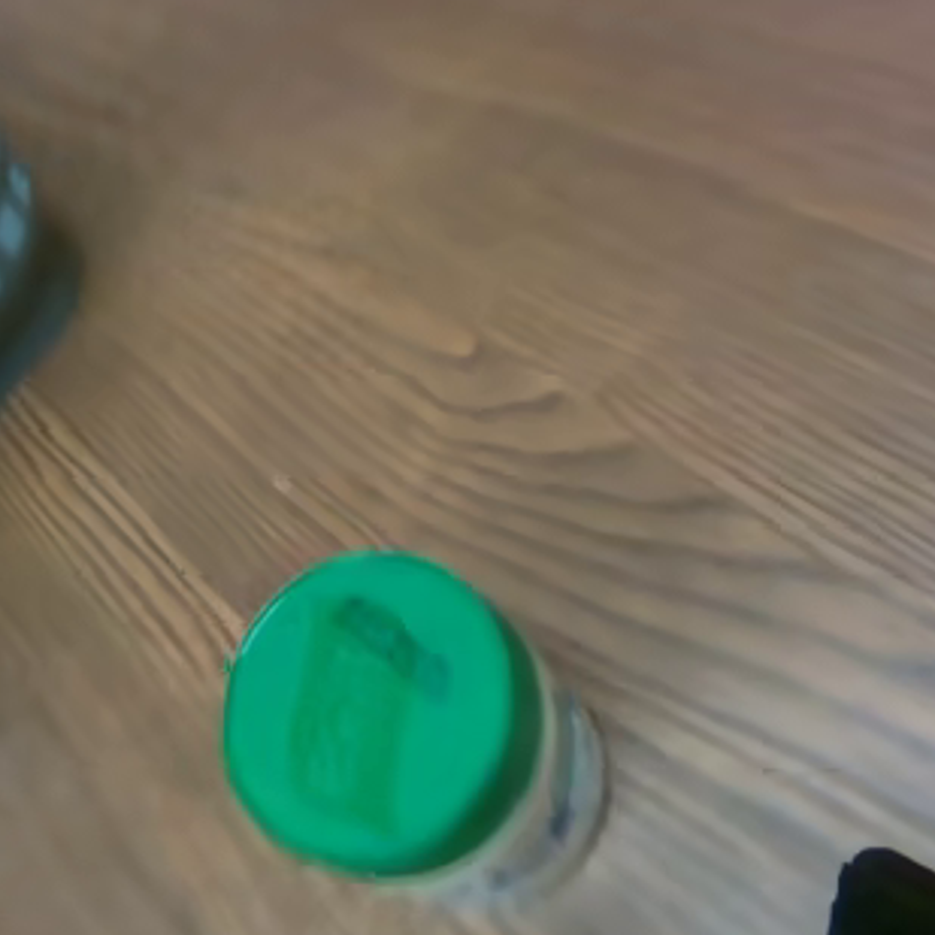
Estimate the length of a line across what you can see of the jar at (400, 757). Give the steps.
Physical size ≈ 6.1 cm
Opposite edges: (301, 857), (521, 637)
Size in pixels = sqrt((521 - 301)^2 + (857 - 637)^2) = 311 px
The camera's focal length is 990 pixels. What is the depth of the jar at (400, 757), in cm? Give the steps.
Depth = focal length * physical size / size in pixels = 990 * 6.1 / 311 = 19.4 cm
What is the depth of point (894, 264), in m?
0.279
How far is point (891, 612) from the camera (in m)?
0.242
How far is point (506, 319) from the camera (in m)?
0.329
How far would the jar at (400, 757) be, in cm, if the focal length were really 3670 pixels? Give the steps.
Depth = focal length * physical size / size in pixels = 3670 * 6.1 / 311 = 72.0 cm
